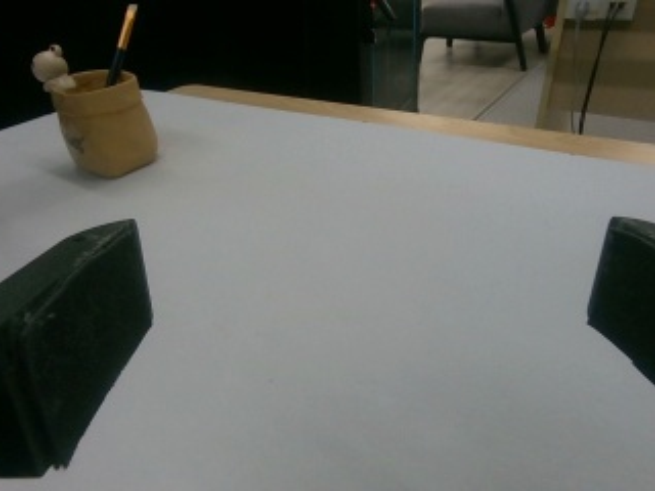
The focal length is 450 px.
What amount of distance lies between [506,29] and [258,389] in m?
3.45

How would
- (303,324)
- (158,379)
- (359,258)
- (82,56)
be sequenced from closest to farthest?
(158,379) → (303,324) → (359,258) → (82,56)

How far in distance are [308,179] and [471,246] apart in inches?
6.08

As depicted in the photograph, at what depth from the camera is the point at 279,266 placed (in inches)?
10.94

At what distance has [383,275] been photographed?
0.26 meters

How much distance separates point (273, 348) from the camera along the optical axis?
0.730ft

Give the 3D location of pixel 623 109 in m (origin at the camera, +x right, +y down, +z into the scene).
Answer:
(0.902, -0.415, 1.326)

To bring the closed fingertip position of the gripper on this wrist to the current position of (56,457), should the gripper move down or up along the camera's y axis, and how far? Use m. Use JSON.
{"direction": "down", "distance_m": 0.023}

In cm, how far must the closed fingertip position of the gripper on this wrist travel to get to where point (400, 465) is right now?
9.6

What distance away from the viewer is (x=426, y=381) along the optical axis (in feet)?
0.65

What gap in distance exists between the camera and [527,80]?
113.81 inches

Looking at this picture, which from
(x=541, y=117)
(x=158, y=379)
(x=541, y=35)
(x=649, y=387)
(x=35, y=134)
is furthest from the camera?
(x=541, y=35)

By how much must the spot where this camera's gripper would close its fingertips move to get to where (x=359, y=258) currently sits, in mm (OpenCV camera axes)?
(9, 2, 165)

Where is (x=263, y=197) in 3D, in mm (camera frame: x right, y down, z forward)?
(-51, -38, 353)

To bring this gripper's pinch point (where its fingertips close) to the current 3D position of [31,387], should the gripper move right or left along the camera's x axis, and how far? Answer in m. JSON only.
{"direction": "left", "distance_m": 0.050}

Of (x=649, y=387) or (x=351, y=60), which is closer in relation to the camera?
(x=649, y=387)

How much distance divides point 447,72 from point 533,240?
327.8 cm

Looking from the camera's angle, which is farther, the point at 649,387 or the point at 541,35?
the point at 541,35

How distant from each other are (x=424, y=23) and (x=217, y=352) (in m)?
3.44

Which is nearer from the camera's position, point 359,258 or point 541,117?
point 359,258

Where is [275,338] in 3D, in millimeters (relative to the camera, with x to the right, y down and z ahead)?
(-26, 48, 228)

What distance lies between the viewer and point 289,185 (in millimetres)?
367

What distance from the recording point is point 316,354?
0.710 feet

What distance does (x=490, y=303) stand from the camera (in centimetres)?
23.4

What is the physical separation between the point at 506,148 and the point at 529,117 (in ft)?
7.37

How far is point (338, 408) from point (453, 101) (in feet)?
9.03

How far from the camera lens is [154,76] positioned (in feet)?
4.25
